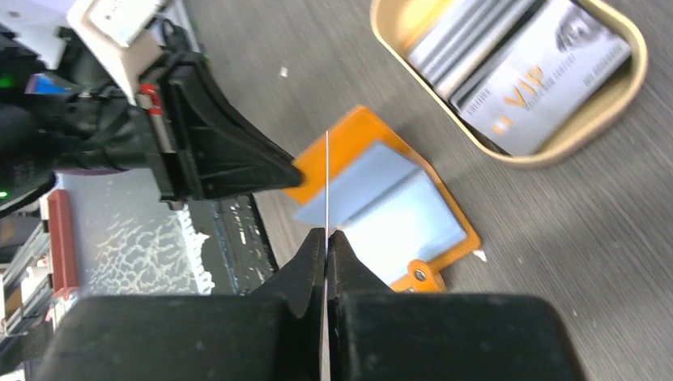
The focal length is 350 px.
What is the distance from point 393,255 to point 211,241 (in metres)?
0.247

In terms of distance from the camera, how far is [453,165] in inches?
11.06

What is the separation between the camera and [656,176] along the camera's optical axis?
213 mm

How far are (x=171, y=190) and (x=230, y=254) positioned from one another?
0.610 ft

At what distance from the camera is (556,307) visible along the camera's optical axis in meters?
0.234

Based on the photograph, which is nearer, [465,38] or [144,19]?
[144,19]

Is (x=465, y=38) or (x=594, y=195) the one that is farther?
(x=465, y=38)

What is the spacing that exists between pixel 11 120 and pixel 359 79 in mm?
260

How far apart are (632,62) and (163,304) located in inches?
10.44

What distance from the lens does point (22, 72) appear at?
0.237 m

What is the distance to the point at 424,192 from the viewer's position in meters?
0.277

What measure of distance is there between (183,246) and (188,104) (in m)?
0.290

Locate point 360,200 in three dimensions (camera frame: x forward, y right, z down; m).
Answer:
(0.296, 0.020, 0.009)

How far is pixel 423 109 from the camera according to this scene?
29.9cm

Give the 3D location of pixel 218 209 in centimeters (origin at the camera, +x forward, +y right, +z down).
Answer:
(43.5, -14.8, 2.4)

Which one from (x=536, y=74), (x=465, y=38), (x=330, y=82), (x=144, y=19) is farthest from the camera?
(x=330, y=82)

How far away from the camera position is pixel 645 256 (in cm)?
21.2

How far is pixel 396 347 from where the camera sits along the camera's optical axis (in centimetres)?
3.1

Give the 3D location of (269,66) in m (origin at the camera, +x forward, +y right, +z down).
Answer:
(0.409, -0.079, -0.144)

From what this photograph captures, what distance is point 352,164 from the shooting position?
0.266m

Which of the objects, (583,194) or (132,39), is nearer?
(132,39)

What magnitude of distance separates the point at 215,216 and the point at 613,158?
39.3 cm

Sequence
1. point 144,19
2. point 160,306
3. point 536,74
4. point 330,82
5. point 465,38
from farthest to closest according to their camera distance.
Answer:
point 330,82, point 465,38, point 536,74, point 144,19, point 160,306
